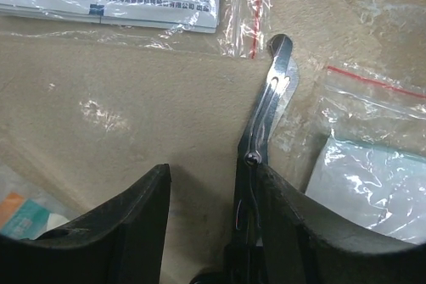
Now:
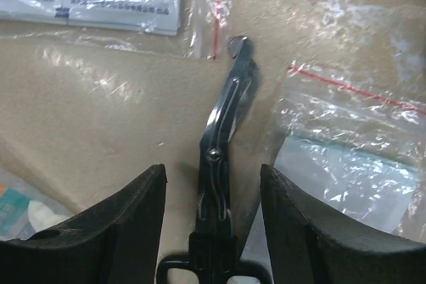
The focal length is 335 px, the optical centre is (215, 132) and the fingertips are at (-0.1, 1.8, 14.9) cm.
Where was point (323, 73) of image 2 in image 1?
[361, 71]
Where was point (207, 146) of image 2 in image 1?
[245, 149]
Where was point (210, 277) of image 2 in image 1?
out of view
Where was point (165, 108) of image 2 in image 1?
[199, 110]
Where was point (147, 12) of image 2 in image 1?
[186, 9]
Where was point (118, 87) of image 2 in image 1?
[150, 89]
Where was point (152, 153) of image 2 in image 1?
[184, 158]
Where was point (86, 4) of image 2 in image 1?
[123, 1]
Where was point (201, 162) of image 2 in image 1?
[238, 167]
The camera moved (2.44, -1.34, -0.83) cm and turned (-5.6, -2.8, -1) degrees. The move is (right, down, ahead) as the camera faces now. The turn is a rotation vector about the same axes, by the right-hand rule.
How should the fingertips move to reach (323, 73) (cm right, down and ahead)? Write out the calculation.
In image 1: (361, 71)
Lens distortion: small
Without the rotation = (361, 71) rotated by (5.6, 2.8, 1) degrees = (386, 37)
Disparity in x = 386 - 323 = 63 px
Pixels from centre = 386 - 215 = 171 px
Depth = (focal length · move right - pixels from centre · move ahead) / disparity = (335 · 2.44 - 171 · (-0.83)) / 63 = (817.4 - (-141.93)) / 63 = 959.33 / 63 = 15.2 cm
Right of the camera = (x - centre x) · depth / focal length = (323 - 215) · 15.2 / 335 = 4.9 cm
Down from the camera = (y - centre y) · depth / focal length = (73 - 132) · 15.2 / 335 = -2.7 cm
Offset = (right, down, depth) - fingertips = (4.9, -2.7, 15.2) - (-0.1, 1.8, 14.9) = (5.0, -4.5, 0.3) cm
Between the fingers? no
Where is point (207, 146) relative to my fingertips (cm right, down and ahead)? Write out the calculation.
In image 1: (245, 149)
Lens distortion: small
Without the rotation = (245, 149) rotated by (5.6, 2.8, 1) degrees = (262, 117)
Disparity in x = 262 - 207 = 55 px
Pixels from centre = 262 - 215 = 47 px
Depth = (focal length · move right - pixels from centre · move ahead) / disparity = (335 · 2.44 - 47 · (-0.83)) / 55 = (817.4 - (-39.01)) / 55 = 856.41 / 55 = 15.6 cm
Right of the camera = (x - centre x) · depth / focal length = (207 - 215) · 15.6 / 335 = -0.4 cm
Down from the camera = (y - centre y) · depth / focal length = (146 - 132) · 15.6 / 335 = 0.7 cm
Offset = (right, down, depth) - fingertips = (-0.4, 0.7, 15.6) - (-0.1, 1.8, 14.9) = (-0.3, -1.1, 0.7) cm
Between the fingers? maybe
